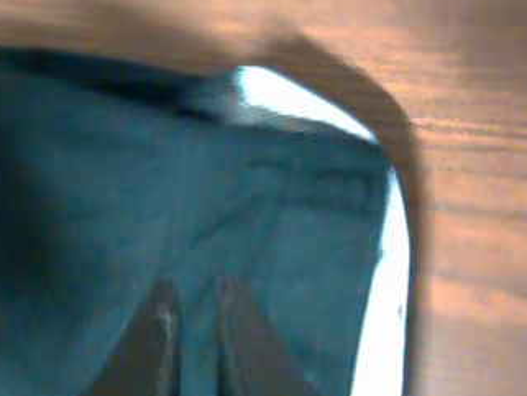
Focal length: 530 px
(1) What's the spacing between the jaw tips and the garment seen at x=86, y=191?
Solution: 206 millimeters
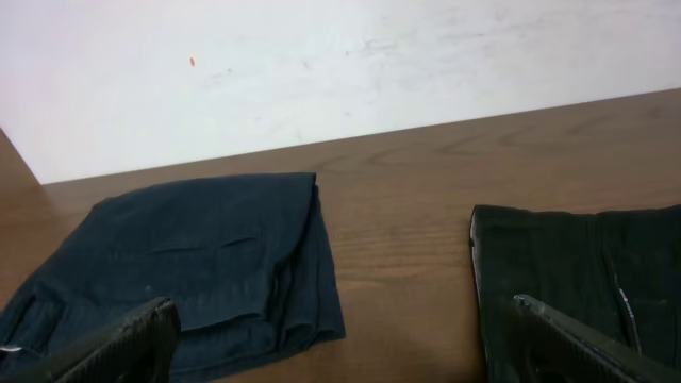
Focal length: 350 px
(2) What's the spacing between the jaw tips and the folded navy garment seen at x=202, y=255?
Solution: 245 millimeters
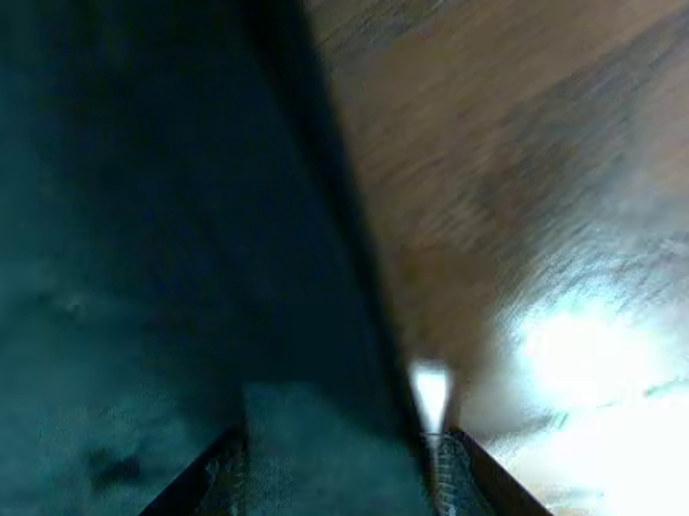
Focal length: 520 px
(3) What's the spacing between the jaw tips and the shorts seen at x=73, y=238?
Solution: 62 millimeters
